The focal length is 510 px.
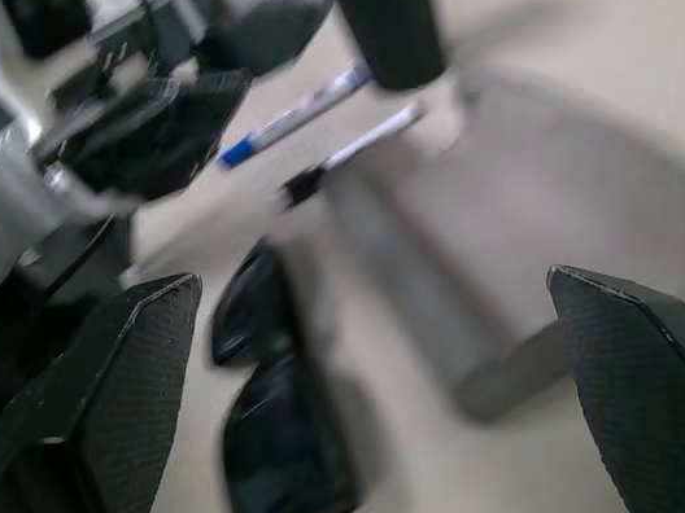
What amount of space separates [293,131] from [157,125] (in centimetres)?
24.1

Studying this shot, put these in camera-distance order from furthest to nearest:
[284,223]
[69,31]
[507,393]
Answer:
[284,223]
[69,31]
[507,393]

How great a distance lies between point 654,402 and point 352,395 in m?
0.138

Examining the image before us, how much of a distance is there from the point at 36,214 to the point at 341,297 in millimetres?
171

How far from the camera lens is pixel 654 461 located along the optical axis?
71 millimetres

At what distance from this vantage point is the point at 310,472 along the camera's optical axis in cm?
16.6

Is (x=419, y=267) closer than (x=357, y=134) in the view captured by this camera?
Yes

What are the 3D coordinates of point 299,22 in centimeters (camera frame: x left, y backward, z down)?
(1.8, -21.0, -9.6)

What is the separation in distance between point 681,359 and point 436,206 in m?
0.185

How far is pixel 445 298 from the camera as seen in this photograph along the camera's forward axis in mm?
177

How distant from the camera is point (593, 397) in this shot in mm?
87

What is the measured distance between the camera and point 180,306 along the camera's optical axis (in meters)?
0.091

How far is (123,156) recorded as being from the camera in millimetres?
176

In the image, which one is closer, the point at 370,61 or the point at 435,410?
the point at 435,410

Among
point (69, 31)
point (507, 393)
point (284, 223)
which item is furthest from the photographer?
point (284, 223)

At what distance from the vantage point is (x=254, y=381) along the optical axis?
20.2cm

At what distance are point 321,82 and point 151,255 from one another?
211 millimetres

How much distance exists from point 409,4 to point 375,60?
0.042 metres

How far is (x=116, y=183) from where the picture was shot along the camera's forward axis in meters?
0.187

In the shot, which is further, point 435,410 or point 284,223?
point 284,223

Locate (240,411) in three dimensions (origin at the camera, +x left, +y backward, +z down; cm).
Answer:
(3.9, -19.6, 5.8)

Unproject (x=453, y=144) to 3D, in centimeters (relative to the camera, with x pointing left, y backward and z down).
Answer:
(-6.2, -29.1, -6.3)

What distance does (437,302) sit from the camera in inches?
6.96
